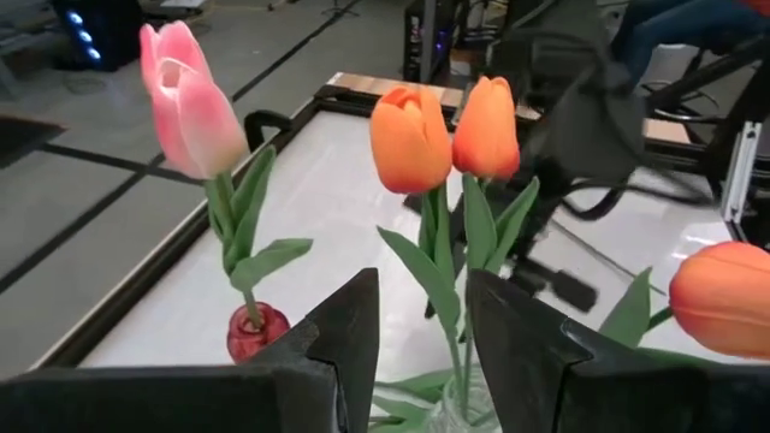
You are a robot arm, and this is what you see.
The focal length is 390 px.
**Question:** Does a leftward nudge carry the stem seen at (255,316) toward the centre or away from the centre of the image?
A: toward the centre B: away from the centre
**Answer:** B

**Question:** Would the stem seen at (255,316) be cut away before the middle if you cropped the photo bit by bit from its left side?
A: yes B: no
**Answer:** A

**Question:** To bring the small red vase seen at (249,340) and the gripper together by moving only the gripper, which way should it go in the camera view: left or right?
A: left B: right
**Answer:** A

